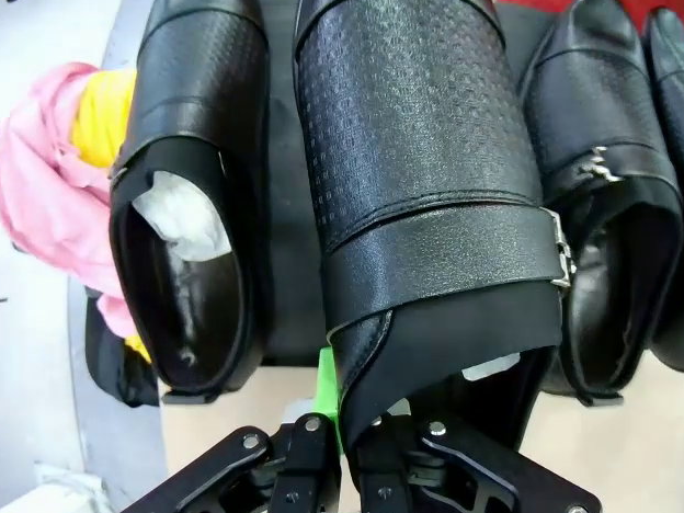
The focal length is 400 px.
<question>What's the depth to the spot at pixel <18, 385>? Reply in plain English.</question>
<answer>Close to 1.218 m.</answer>
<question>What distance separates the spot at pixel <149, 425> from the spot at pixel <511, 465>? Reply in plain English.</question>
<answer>Close to 1.398 m.</answer>
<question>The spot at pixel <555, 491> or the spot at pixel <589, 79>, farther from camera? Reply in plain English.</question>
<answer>The spot at pixel <589, 79> is further away.</answer>
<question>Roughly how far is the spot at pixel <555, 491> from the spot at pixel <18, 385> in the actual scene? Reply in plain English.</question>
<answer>Around 1.890 m, point to point.</answer>
